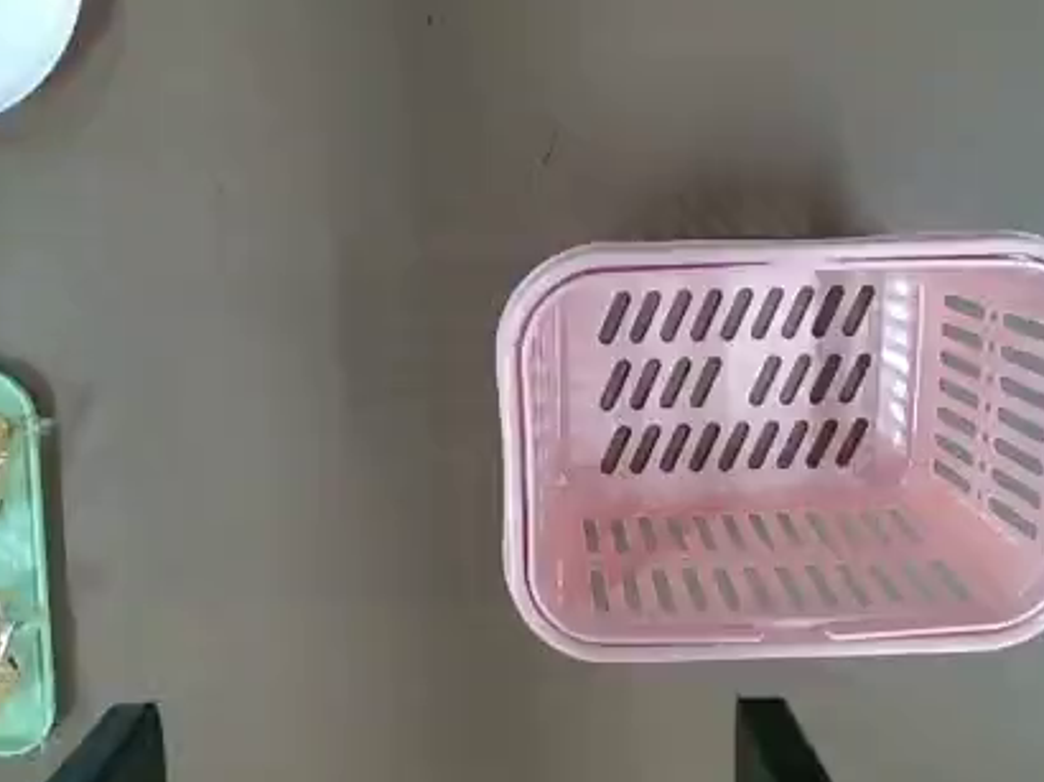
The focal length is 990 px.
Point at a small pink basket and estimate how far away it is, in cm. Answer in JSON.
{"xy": [783, 447], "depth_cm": 60.7}
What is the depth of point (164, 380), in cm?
60.5
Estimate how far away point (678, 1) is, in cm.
55.0
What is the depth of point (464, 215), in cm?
57.9
